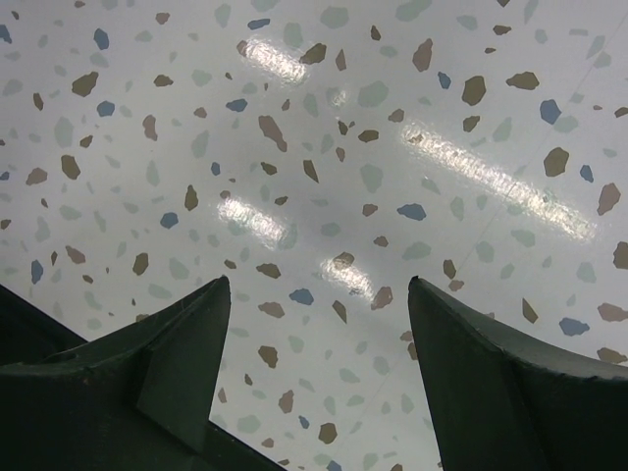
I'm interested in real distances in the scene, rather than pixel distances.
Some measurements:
The spot at <128, 292> lies at a distance from the spot at <176, 79> of about 175 mm.
Along the camera's viewing axis, the spot at <99, 180> is 309 mm out.
The Euclidean distance from the spot at <99, 180> to the spot at <528, 249> measures 328 mm.
The spot at <176, 79> is at a depth of 287 mm.
From the lens, the spot at <128, 292> is about 320 mm away.
For the spot at <528, 249> versus the spot at <241, 434>, closer to the camera is the spot at <528, 249>.
Relative to the camera, the spot at <599, 126> sits at a depth of 243 mm.
The straight-line distance between the spot at <599, 126> and the spot at <241, 434> is 346 mm.
